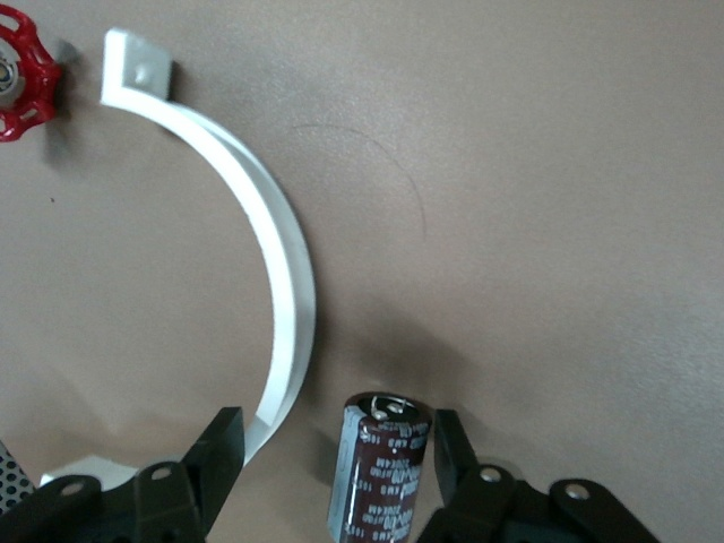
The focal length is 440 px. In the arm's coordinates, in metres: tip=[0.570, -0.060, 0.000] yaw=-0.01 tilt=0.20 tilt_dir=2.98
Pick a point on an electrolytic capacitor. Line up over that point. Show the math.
Electrolytic capacitor: pixel (380, 470)
Where the gripper would land: (342, 435)
Offset right in the image ≈ 0.020 m
Offset up in the image ≈ 0.003 m
Image right, in the arm's axes = (cos(yaw), sin(yaw)) = (cos(-0.01), sin(-0.01)) = (1.000, -0.010)
Image up, in the arm's axes = (-sin(yaw), cos(yaw)) = (0.010, 1.000)
Move = offset right × image right + offset up × image up = 0.020 × (1.000, -0.010) + 0.003 × (0.010, 1.000) = (0.020, 0.003) m
New position = tip + move = (0.570, -0.060) + (0.020, 0.003) = (0.590, -0.057) m
Distance to move = √(0.020² + 0.003²) = 0.02022 m
Lined up already (within 0.02 m)? 0.02022 ≥ 0.02, so no
